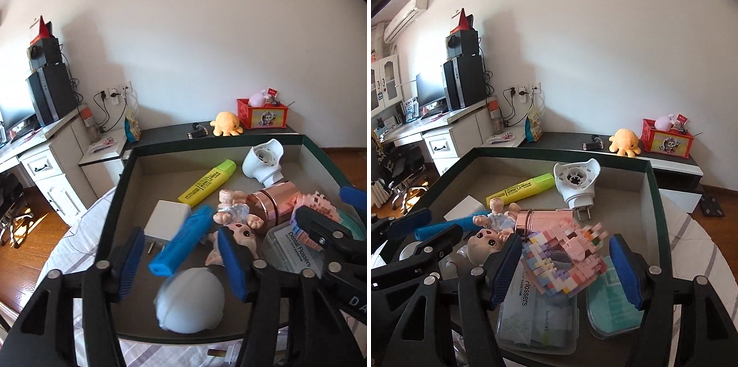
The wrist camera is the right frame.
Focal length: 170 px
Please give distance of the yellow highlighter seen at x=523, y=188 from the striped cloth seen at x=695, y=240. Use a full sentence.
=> The distance of the yellow highlighter seen at x=523, y=188 from the striped cloth seen at x=695, y=240 is about 242 mm.
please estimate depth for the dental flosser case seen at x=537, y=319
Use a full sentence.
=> The distance between the lens and the dental flosser case seen at x=537, y=319 is 94 mm.
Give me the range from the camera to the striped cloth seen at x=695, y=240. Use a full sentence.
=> The striped cloth seen at x=695, y=240 appears at a camera distance of 157 mm.
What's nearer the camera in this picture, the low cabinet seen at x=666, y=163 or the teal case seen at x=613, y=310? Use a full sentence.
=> From the camera's viewpoint, the closer of the low cabinet seen at x=666, y=163 and the teal case seen at x=613, y=310 is the teal case.
